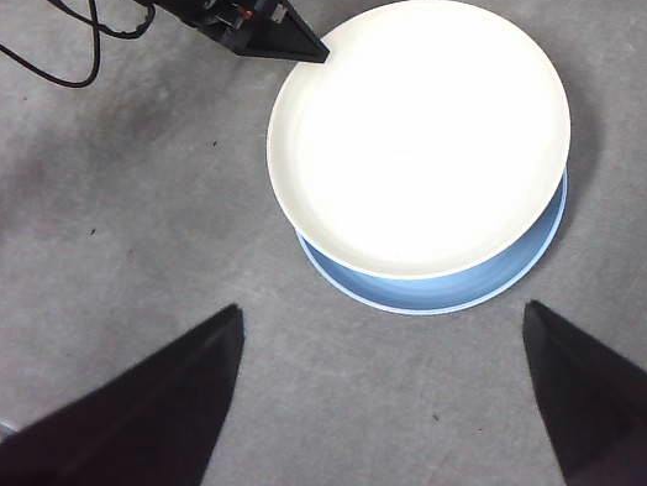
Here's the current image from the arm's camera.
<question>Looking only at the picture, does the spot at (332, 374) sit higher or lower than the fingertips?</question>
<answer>The spot at (332, 374) is lower in the picture.</answer>
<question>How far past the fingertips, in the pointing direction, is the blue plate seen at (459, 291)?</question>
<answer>Approx. 21.8 cm.</answer>
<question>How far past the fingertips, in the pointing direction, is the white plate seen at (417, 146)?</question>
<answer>Approx. 28.7 cm.</answer>
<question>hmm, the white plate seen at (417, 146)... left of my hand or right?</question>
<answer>Right, no doubt.</answer>
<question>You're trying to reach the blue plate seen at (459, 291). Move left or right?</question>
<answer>I'd say right.</answer>
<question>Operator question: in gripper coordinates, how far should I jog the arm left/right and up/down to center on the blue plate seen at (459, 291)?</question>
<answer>You'd move 5.1 cm right and 12.8 cm down.</answer>
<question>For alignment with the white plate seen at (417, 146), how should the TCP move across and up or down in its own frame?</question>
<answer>You'd move 2.6 cm right and 4.8 cm down.</answer>
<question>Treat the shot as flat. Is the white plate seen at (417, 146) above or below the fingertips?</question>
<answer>The white plate seen at (417, 146) appears above the fingertips in the shot.</answer>
